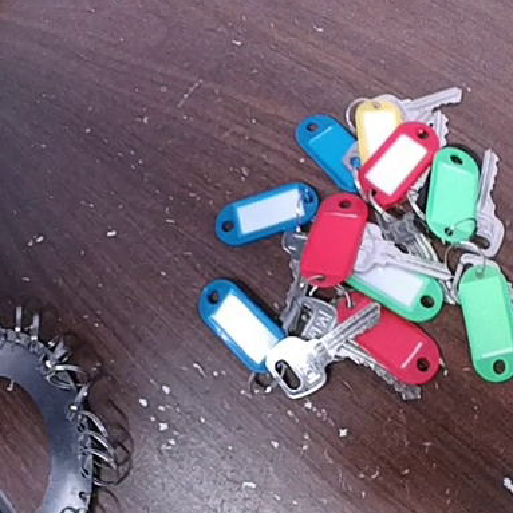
Q: What would the blue tag @ <276, 210> measure tip to tip (centimeters)?
A: 4.8
Q: Distance of the blue tag @ <276, 210> from the lens (centimeters)?
A: 20.0
